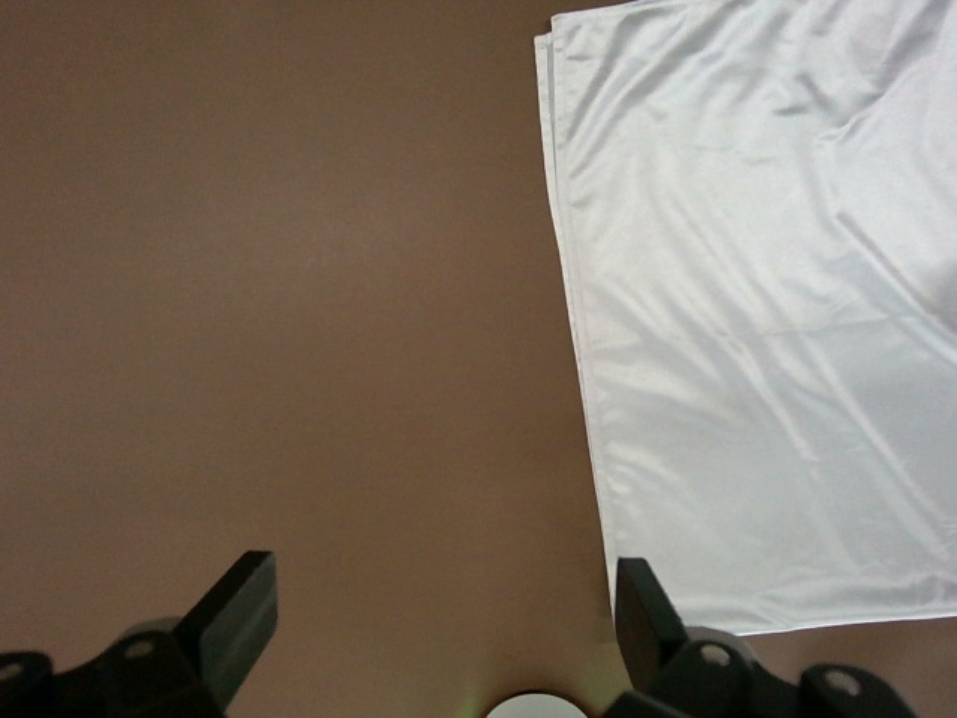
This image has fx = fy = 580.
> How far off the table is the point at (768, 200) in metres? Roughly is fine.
0.00
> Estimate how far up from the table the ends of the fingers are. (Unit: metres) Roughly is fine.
0.47
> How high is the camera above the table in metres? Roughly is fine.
0.62
